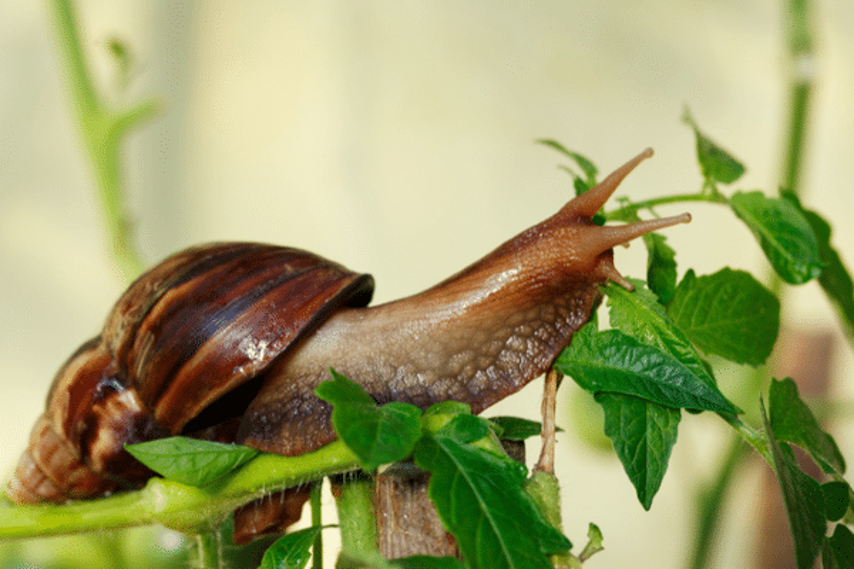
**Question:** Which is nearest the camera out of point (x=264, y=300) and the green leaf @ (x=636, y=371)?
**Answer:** green leaf @ (x=636, y=371)

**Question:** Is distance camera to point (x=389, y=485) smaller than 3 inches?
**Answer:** No

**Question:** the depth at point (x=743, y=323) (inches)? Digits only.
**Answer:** 7.2

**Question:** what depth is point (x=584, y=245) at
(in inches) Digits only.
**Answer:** 7.7

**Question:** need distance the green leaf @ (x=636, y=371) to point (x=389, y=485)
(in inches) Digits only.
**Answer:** 1.8

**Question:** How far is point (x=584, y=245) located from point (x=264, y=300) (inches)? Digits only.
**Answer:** 2.8

